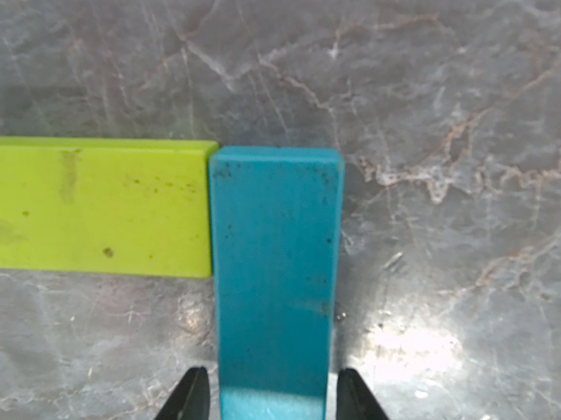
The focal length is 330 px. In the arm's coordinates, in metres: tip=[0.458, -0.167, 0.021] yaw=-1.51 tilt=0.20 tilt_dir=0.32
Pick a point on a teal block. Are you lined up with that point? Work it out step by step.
Teal block: pixel (275, 249)
Spot straight below the gripper: (268, 387)
Offset right in the picture ≈ 0.002 m
Offset up in the picture ≈ 0.045 m
Picture right, in the arm's axes = (cos(yaw), sin(yaw)) = (cos(-1.51), sin(-1.51)) = (0.061, -0.998)
Picture up, in the arm's axes = (-sin(yaw), cos(yaw)) = (0.998, 0.061)
Move = offset right * picture right + offset up * picture up = 0.002 * (0.061, -0.998) + 0.045 * (0.998, 0.061) = (0.045, 0.001) m
Goal = tip + move = (0.458, -0.167) + (0.045, 0.001) = (0.503, -0.166) m
Distance to move = sqrt(0.045^2 + 0.001^2) = 0.045 m
Lined up (within 0.02 m)? 0.045 >= 0.02, so no
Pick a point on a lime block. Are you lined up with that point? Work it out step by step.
Lime block: pixel (86, 208)
Spot straight below the gripper: (268, 387)
Offset right in the picture ≈ -0.042 m
Offset up in the picture ≈ 0.053 m
Picture right, in the arm's axes = (cos(yaw), sin(yaw)) = (cos(-1.51), sin(-1.51)) = (0.061, -0.998)
Picture up, in the arm's axes = (-sin(yaw), cos(yaw)) = (0.998, 0.061)
Move = offset right * picture right + offset up * picture up = -0.042 * (0.061, -0.998) + 0.053 * (0.998, 0.061) = (0.050, 0.045) m
Goal = tip + move = (0.458, -0.167) + (0.050, 0.045) = (0.508, -0.122) m
Distance to move = sqrt(0.050^2 + 0.045^2) = 0.067 m
Lined up (within 0.02 m)? 0.067 >= 0.02, so no
